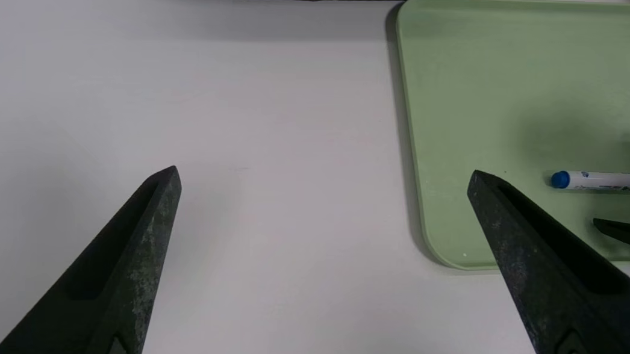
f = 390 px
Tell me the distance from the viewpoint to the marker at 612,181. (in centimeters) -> roughly 35.0cm
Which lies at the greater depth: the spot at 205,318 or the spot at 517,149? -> the spot at 517,149
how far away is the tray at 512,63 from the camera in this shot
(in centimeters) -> roughly 39.8cm
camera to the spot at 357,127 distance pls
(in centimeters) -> roughly 35.4cm
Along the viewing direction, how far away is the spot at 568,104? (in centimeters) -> roughly 39.1cm
